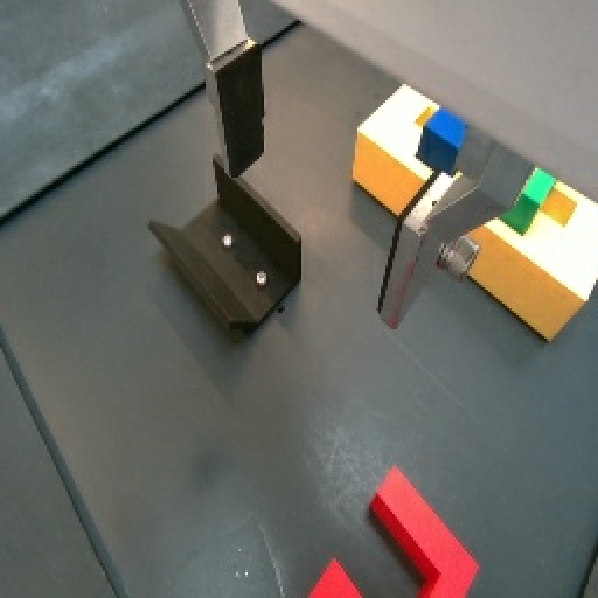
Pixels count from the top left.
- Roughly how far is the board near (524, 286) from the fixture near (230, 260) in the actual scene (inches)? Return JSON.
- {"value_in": 10.7}
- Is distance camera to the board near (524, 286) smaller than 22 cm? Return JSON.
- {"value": false}
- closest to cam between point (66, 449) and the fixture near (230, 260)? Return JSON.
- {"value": "point (66, 449)"}
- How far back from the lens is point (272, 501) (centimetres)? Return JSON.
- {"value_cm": 27.4}
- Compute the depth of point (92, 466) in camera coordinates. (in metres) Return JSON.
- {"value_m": 0.285}
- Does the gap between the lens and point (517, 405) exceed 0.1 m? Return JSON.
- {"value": true}
